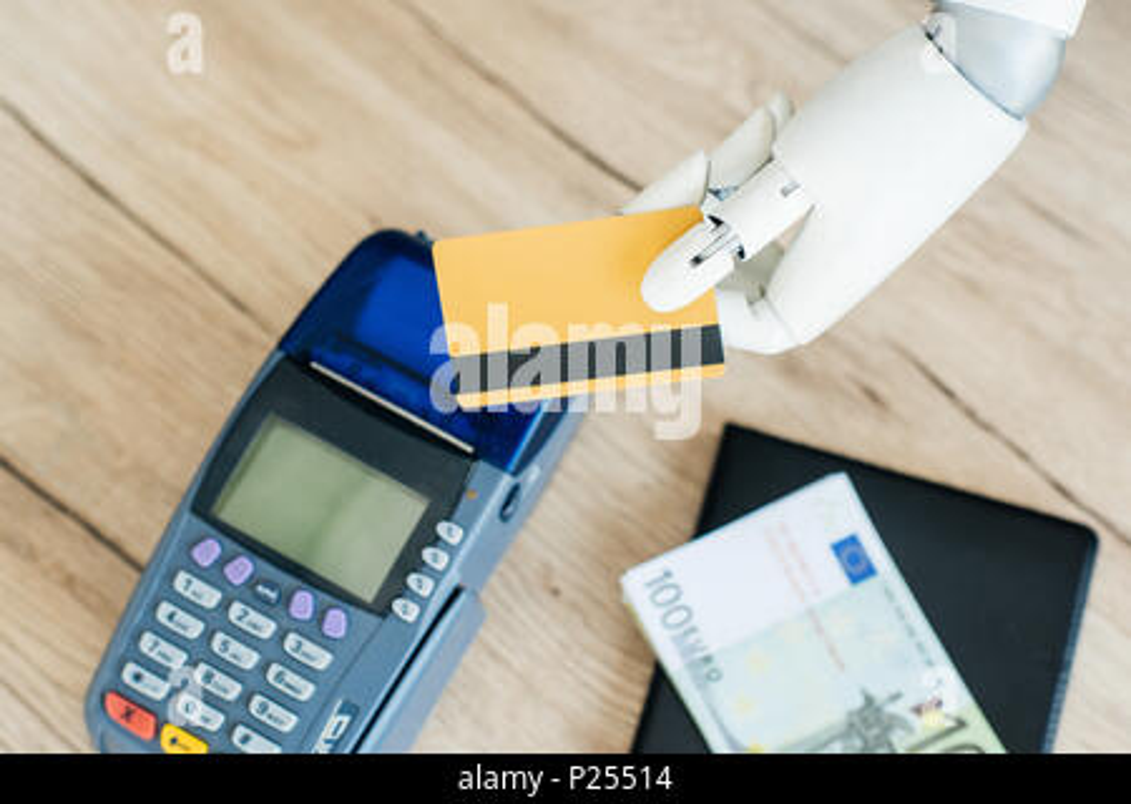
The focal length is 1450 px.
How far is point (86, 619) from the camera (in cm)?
56.7
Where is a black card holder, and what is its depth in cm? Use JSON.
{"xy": [951, 576], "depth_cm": 55.0}
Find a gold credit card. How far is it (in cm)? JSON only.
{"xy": [569, 312], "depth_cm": 41.8}
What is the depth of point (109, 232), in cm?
57.9
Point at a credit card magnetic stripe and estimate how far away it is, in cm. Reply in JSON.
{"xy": [586, 363], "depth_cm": 41.6}
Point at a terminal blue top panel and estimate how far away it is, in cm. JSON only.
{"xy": [405, 347], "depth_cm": 50.5}
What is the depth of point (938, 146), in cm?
39.5
